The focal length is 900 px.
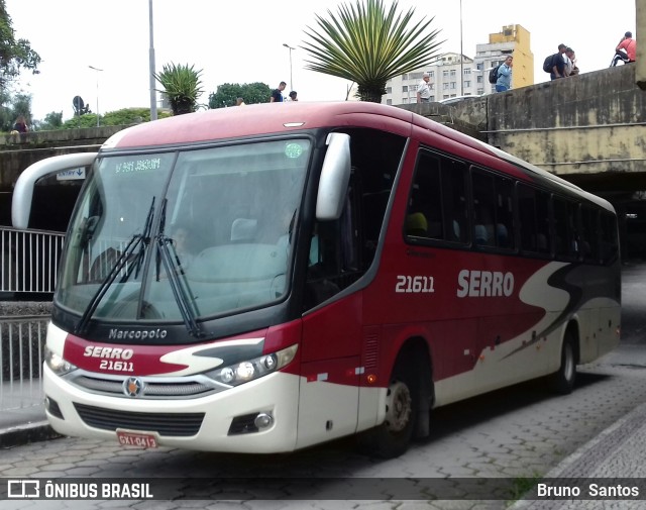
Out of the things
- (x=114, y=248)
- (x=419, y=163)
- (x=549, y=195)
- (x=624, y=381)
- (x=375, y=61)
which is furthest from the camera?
(x=375, y=61)

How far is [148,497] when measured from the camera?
21.3 feet

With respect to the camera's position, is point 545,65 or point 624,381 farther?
point 545,65

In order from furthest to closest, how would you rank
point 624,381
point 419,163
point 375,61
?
point 375,61
point 624,381
point 419,163

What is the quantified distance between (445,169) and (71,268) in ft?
12.4

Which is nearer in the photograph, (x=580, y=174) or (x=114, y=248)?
(x=114, y=248)

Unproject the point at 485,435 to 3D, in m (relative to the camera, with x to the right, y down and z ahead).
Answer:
(1.68, 1.88, 9.35)

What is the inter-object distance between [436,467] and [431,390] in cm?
90

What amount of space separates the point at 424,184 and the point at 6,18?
46027mm

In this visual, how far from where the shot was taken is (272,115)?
277 inches

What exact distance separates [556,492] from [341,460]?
90.0 inches

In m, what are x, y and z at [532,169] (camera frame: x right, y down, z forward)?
(2.78, -1.14, 11.96)

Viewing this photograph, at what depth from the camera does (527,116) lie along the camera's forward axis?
1848cm

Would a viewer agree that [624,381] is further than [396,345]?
Yes

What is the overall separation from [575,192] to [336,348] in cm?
822

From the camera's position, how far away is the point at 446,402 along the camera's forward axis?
8.72 metres

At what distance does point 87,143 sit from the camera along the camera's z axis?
21203mm

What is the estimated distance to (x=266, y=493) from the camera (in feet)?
21.6

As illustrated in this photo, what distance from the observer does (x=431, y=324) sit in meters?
8.41

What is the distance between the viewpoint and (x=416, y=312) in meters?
8.10

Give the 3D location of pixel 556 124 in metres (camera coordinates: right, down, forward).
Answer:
(4.73, -2.63, 18.20)

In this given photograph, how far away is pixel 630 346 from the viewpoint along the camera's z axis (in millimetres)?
21609

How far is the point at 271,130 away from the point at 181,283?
138cm
